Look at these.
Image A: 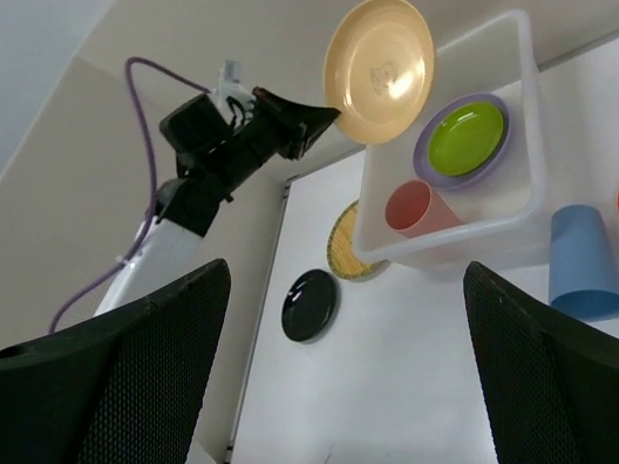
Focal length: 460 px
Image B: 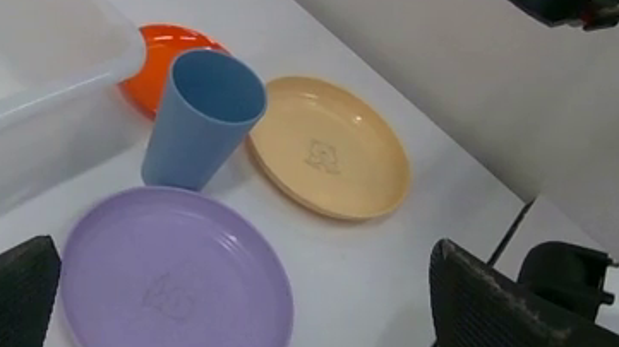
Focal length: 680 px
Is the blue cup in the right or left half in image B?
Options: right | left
left

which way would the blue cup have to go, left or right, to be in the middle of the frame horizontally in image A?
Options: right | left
left

